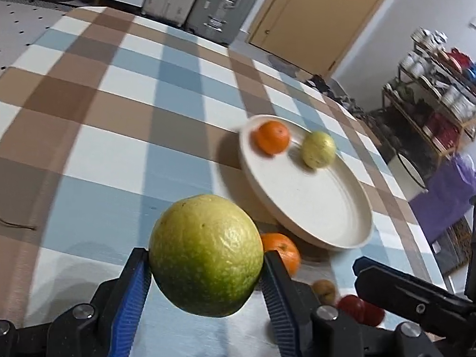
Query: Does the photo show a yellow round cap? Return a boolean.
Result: false
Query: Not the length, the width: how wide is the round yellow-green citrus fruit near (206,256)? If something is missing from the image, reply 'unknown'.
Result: 4.5 cm
